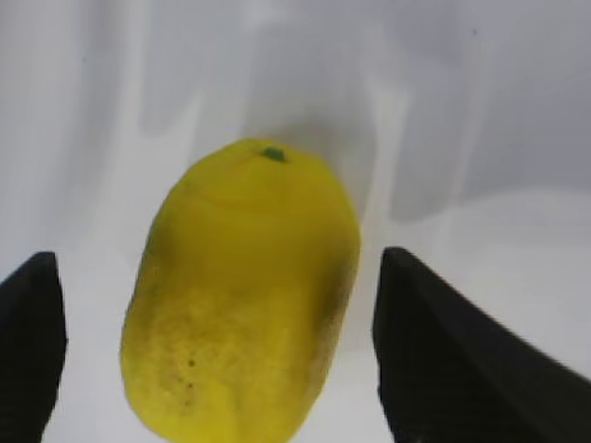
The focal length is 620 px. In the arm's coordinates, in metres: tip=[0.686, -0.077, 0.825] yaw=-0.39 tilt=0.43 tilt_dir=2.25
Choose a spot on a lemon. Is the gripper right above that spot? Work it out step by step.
Lemon: at (241, 298)
Spot straight below the gripper: (215, 293)
Error right in the picture: about 0.008 m
Error up in the picture: about 0.002 m
Picture right, in the arm's axes = (cos(yaw), sin(yaw)) = (cos(-0.39), sin(-0.39)) = (0.925, -0.380)
Picture up, in the arm's axes = (-sin(yaw), cos(yaw)) = (0.380, 0.925)
Move = error right * picture right + error up * picture up = 0.008 * (0.925, -0.380) + 0.002 * (0.380, 0.925) = (0.008, -0.001) m
Target = tip + move = (0.686, -0.077) + (0.008, -0.001) = (0.694, -0.078) m
Length of the move = sqrt(0.008^2 + (-0.001)^2) = 0.008 m
Lined up (within 0.02 m)? 0.008 < 0.02, so yes
